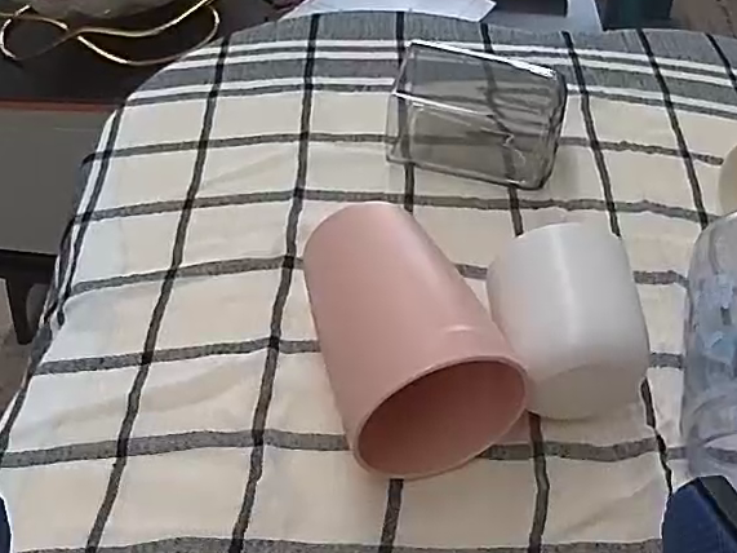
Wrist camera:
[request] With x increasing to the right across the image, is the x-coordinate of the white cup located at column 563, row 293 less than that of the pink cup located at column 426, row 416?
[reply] No
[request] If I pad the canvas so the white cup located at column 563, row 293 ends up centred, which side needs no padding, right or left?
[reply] Left
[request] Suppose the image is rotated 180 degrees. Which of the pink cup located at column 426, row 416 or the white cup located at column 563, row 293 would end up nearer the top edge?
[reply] The pink cup
